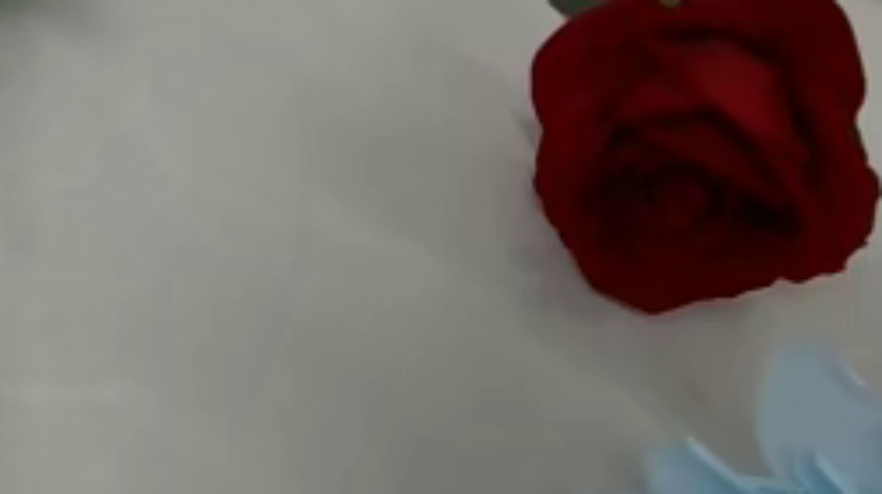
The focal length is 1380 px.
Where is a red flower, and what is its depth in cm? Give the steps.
Pixel: (726, 138)
Edges: (537, 171), (854, 116)
Apparent span = √((854 − 537)² + (171 − 116)²) = 322 px
Actual span ≈ 8.3 cm
Distance = focal length × actual span / apparent span = 1380 × 8.3 / 322 = 35.6 cm
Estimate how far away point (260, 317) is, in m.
0.331
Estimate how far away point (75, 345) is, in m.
0.310
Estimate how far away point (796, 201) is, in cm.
33.6
